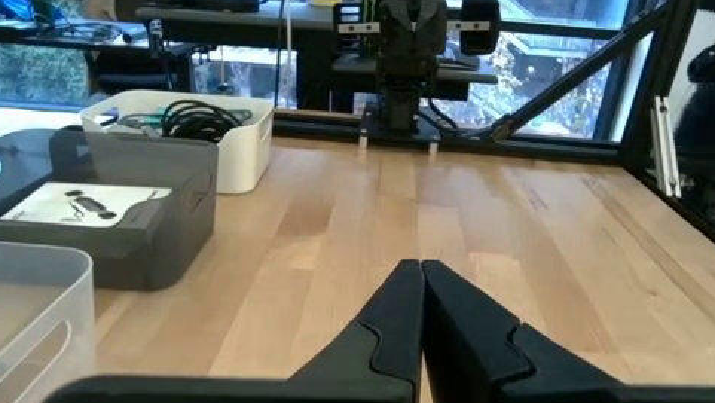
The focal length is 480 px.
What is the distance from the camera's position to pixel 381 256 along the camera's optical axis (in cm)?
44.7

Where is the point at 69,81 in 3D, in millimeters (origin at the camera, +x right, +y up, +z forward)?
(-2022, 845, 3380)

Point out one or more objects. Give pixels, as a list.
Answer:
- black coiled cable (188, 115)

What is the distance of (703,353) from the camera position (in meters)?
0.349

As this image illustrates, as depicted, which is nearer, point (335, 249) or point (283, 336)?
point (283, 336)

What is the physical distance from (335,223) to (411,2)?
26.6 centimetres

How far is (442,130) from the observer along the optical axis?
758mm

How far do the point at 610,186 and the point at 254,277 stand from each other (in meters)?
0.513

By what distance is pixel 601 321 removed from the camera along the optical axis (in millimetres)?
377

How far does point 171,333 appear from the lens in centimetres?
33.5

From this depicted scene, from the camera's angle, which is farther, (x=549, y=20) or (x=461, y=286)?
(x=549, y=20)

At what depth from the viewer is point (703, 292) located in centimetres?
42.7

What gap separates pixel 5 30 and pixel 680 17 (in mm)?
2278

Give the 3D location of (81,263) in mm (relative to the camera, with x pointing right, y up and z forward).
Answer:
(-156, -35, 272)

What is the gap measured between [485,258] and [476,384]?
1.326 feet

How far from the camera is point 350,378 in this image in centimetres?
5.8

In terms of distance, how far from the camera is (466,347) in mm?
71

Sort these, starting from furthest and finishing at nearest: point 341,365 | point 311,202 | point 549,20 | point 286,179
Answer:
point 549,20 > point 286,179 > point 311,202 > point 341,365
